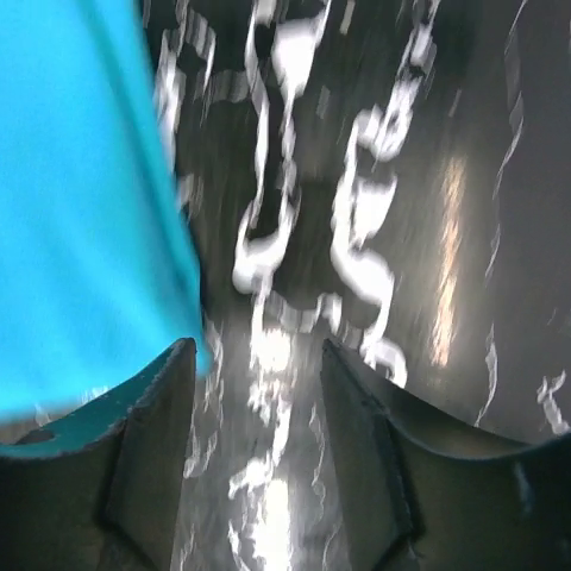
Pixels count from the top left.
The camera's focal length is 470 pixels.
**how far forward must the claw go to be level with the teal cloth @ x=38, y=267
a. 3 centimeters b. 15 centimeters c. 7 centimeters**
a. 3 centimeters

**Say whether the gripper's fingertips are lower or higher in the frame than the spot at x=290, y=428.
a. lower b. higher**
b. higher

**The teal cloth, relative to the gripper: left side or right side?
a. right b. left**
b. left

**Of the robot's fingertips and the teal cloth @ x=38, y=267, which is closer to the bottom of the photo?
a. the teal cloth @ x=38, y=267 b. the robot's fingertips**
b. the robot's fingertips

